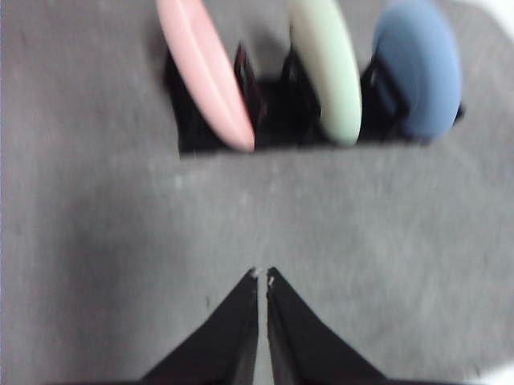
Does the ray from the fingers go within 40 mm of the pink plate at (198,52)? No.
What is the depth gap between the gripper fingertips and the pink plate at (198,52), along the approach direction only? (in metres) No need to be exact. The pink plate at (198,52) is 0.20 m ahead.
